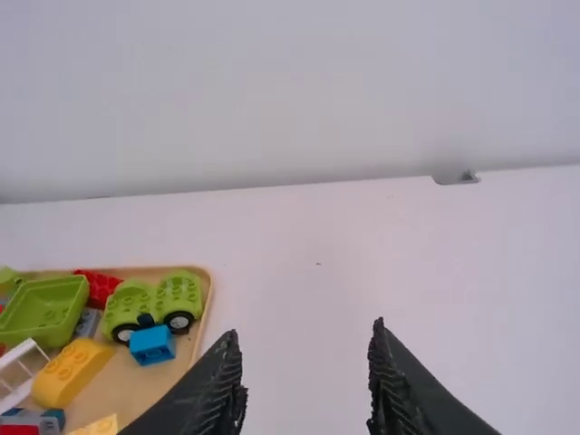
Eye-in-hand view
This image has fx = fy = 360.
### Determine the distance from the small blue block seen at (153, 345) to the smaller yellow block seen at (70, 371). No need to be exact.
3 inches

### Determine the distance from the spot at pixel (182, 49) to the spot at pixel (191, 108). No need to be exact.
3 inches

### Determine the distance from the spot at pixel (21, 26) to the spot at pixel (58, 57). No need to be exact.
2 inches

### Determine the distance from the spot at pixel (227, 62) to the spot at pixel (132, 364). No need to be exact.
15 inches

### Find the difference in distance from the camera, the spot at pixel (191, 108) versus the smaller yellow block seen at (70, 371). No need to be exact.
Something like 8 inches.

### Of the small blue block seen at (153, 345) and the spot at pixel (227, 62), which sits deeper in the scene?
That's the spot at pixel (227, 62).

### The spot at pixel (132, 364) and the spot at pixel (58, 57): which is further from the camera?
The spot at pixel (58, 57) is further.

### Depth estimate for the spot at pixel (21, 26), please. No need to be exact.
That's 17 inches.

